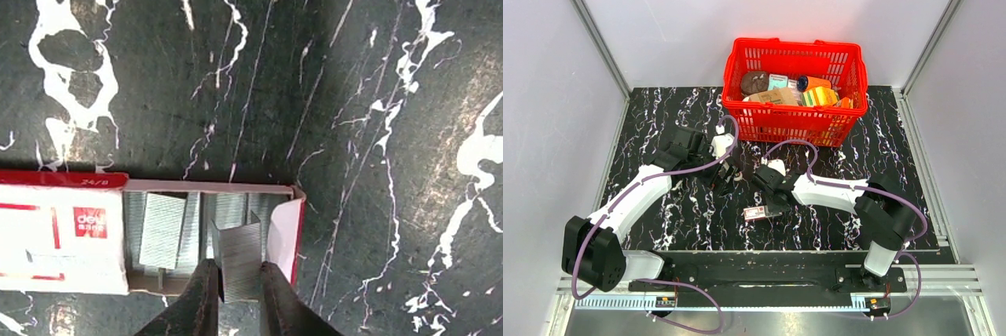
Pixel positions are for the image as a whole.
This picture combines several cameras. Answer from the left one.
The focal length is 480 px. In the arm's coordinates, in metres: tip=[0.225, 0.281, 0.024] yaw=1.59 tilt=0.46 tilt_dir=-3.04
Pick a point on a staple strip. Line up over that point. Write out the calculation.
Staple strip: at (244, 244)
Spot straight below the gripper: (242, 276)
Offset right in the picture ≈ 0.001 m
Offset up in the picture ≈ 0.014 m
Picture right, in the arm's axes = (cos(yaw), sin(yaw)) = (cos(1.59), sin(1.59)) = (-0.019, 1.000)
Picture up, in the arm's axes = (-sin(yaw), cos(yaw)) = (-1.000, -0.019)
Move = offset right · picture right + offset up · picture up = 0.001 · (-0.019, 1.000) + 0.014 · (-1.000, -0.019) = (-0.014, 0.001) m
Target = tip + move = (0.225, 0.281) + (-0.014, 0.001) = (0.211, 0.282) m
Distance to move = √((-0.014)² + 0.001²) = 0.014 m
Lined up to begin with (within 0.02 m)? 0.014 < 0.02, so yes
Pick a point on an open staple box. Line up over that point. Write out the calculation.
Open staple box: at (15, 237)
Spot straight below the gripper: (242, 276)
Offset right in the picture ≈ -0.071 m
Offset up in the picture ≈ 0.013 m
Picture right, in the arm's axes = (cos(yaw), sin(yaw)) = (cos(1.59), sin(1.59)) = (-0.019, 1.000)
Picture up, in the arm's axes = (-sin(yaw), cos(yaw)) = (-1.000, -0.019)
Move = offset right · picture right + offset up · picture up = -0.071 · (-0.019, 1.000) + 0.013 · (-1.000, -0.019) = (-0.012, -0.071) m
Target = tip + move = (0.225, 0.281) + (-0.012, -0.071) = (0.213, 0.210) m
Distance to move = √((-0.012)² + (-0.071)²) = 0.072 m
Lined up to begin with (within 0.02 m)? 0.072 ≥ 0.02, so no
